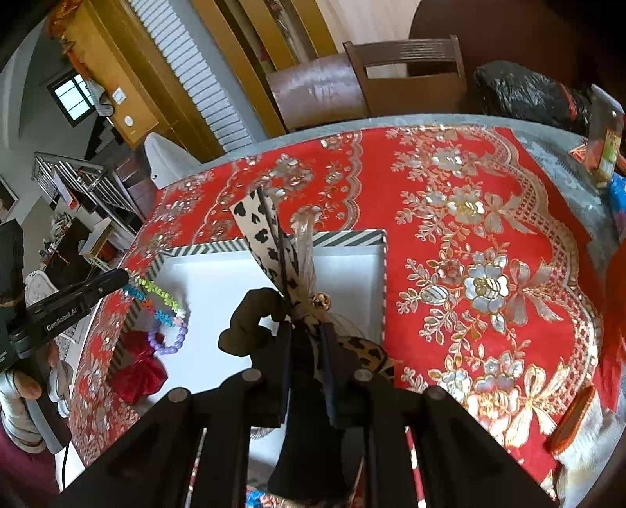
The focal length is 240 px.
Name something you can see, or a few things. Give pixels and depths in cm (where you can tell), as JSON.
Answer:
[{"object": "leopard-print scrunchie", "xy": [266, 238], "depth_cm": 12.7}, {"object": "multicolored beaded bracelet", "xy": [156, 296]}]

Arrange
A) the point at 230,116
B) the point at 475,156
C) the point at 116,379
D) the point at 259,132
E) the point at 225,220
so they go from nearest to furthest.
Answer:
the point at 116,379
the point at 475,156
the point at 225,220
the point at 230,116
the point at 259,132

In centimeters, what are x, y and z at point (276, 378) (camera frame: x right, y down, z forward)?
(-0.9, 4.1, 8.1)

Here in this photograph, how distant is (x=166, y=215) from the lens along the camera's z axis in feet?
1.649

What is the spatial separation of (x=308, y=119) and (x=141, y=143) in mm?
733

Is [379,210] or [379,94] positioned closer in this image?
[379,210]

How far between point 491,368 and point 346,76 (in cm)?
88.1

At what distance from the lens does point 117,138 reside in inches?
93.43

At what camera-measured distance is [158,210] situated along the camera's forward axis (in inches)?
21.80

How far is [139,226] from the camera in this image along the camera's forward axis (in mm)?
2028

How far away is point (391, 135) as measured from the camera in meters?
0.348

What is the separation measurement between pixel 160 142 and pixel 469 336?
1104mm

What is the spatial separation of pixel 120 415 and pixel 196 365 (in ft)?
0.603

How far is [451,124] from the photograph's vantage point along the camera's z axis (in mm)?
318

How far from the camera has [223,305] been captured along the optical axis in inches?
10.39

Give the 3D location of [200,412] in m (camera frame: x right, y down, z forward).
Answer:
(-0.034, 0.048, 0.064)

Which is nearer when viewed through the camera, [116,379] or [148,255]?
[116,379]

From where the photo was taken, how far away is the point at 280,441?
0.158m
